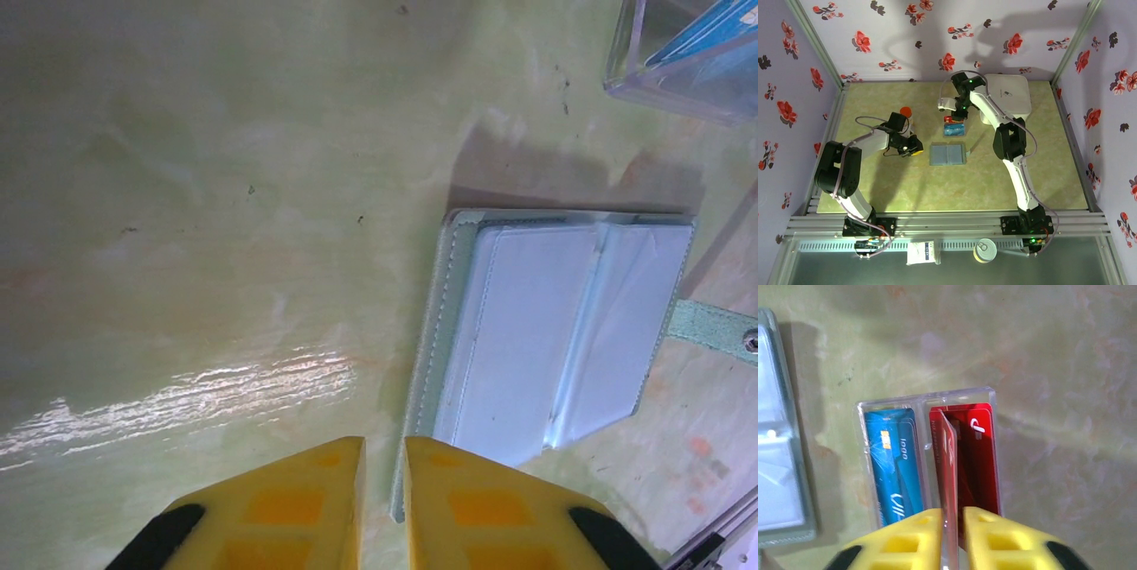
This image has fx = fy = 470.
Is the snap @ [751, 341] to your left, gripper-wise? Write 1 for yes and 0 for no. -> 0
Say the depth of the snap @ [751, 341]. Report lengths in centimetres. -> 21.4 centimetres
